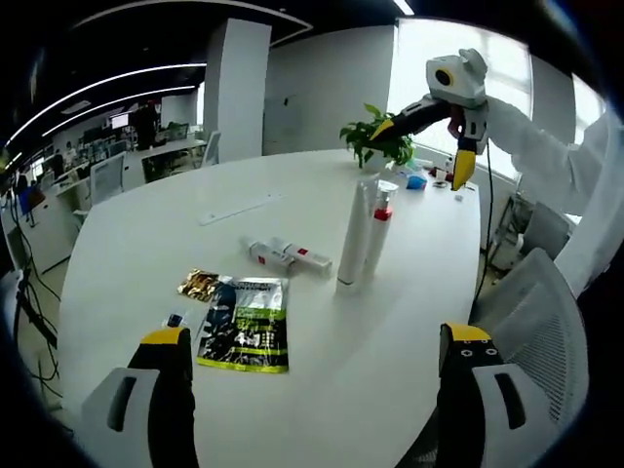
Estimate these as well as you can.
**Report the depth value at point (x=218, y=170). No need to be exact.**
approximately 87 centimeters

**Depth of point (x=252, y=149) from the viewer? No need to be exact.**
approximately 296 centimeters

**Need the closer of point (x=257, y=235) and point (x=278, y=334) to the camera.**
point (x=278, y=334)

